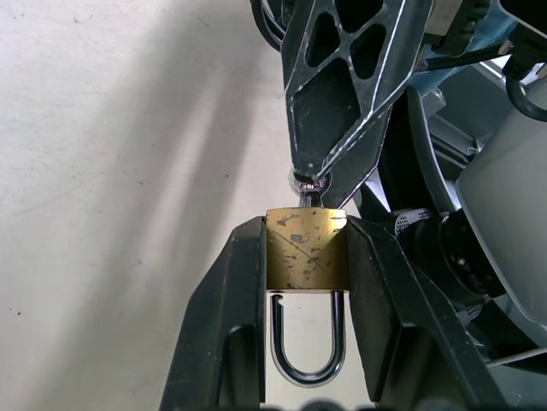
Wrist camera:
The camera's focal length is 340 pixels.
What depth would a depth sensor at the camera report for the brass padlock near 307,248?
A. 24.2 cm
B. 14.4 cm
C. 8.6 cm
-> C
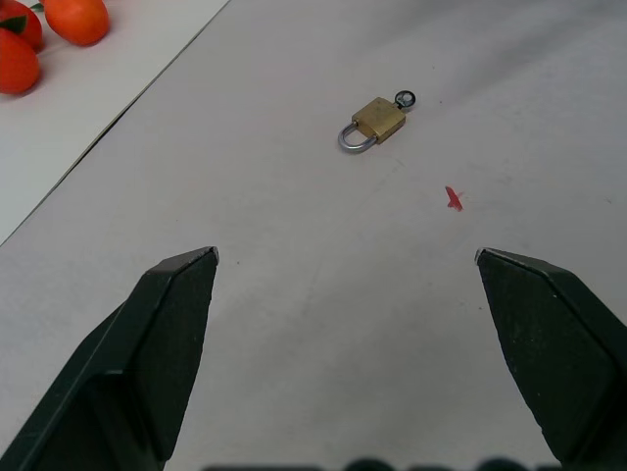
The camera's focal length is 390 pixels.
What depth would a depth sensor at the camera report for the brass padlock near 375,122?
A. 22.1 cm
B. 40.2 cm
-> A
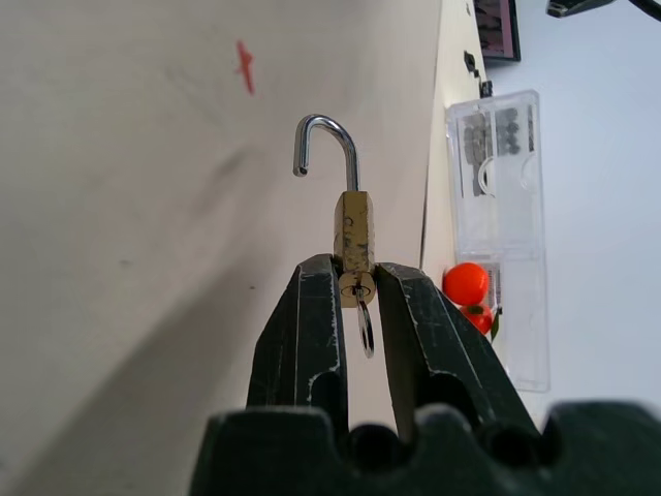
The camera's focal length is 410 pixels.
What depth would a depth sensor at the camera report for the spot at pixel 155,124?
A. 14.7 cm
B. 9.5 cm
C. 4.0 cm
D. 6.1 cm
-> B
